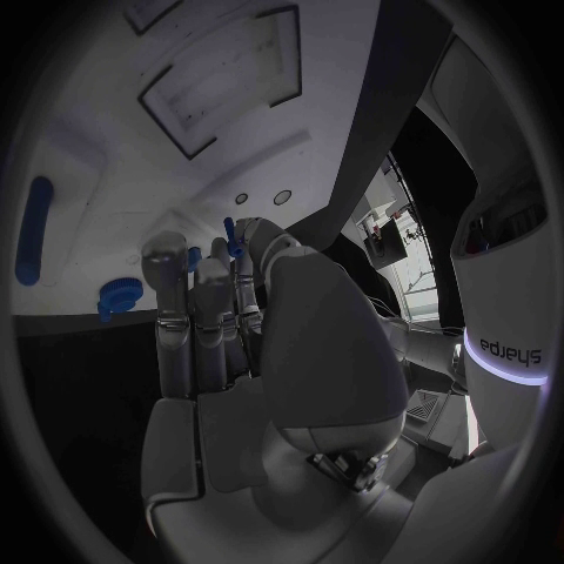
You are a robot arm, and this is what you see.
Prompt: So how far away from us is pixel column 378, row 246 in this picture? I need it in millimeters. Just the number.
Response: 1582

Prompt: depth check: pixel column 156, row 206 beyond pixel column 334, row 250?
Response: No.

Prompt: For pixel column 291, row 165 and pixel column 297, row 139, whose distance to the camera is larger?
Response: pixel column 291, row 165

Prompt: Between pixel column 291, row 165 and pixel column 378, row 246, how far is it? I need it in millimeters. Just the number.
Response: 1853

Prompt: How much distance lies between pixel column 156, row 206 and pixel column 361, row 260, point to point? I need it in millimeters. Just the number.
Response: 1536

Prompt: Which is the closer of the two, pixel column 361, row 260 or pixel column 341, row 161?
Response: pixel column 341, row 161

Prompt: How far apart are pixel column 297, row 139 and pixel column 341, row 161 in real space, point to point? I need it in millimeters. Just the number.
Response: 86

